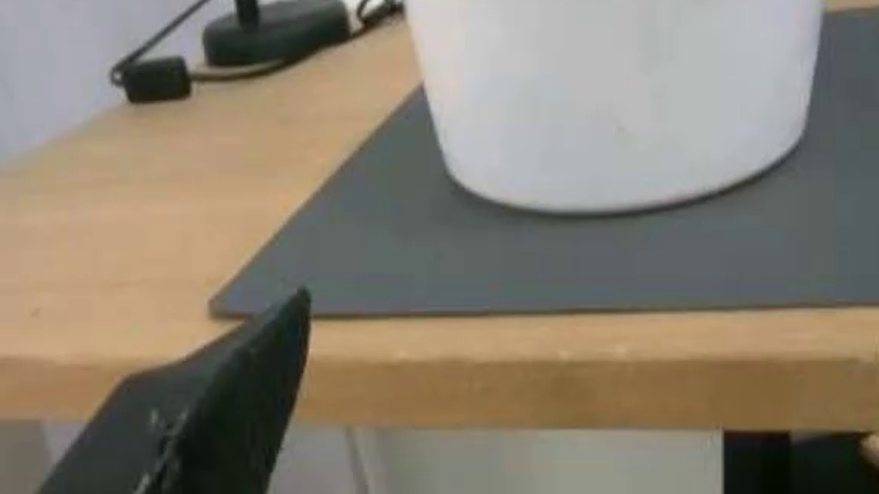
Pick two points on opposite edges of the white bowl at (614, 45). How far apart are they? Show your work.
Physical size: about 17.8 cm
Opposite edges: (421, 66), (820, 24)
Size in pixels = sqrt((820 - 421)^2 + (66 - 24)^2) = 401 px
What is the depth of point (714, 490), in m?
1.079
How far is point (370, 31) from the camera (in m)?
0.790
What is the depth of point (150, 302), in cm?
34.7
